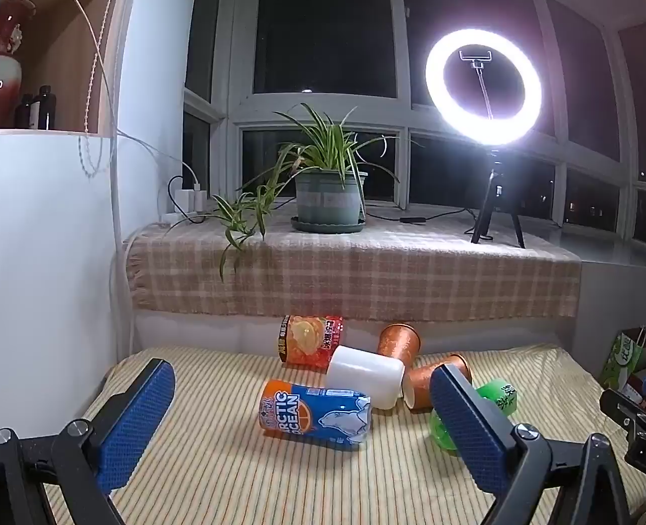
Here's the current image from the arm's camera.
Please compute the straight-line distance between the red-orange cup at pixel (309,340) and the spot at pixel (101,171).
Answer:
Straight line: 45.2 cm.
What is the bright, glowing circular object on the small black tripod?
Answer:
A ring light
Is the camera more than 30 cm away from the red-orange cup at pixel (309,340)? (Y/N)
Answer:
Y.
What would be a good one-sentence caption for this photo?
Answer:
A robot gripper reaches toward a jumble of cans and cups in front of a windowsill at night.
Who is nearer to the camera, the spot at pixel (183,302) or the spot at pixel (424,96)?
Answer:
The spot at pixel (183,302) is closest.
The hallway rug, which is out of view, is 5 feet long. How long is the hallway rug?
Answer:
The hallway rug is 5 feet long.
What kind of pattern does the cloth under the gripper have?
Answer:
Thin stripes
